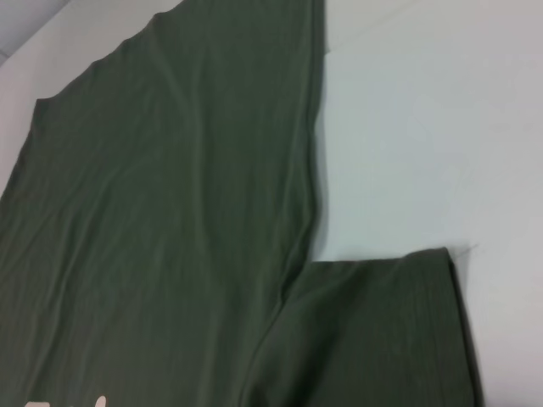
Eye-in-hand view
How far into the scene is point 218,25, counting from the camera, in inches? about 21.9 in
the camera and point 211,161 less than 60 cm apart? yes
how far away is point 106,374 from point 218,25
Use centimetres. about 36.9 cm
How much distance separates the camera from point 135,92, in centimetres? about 60.8 cm
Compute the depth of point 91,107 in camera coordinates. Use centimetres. about 68.0 cm
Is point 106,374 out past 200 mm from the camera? yes
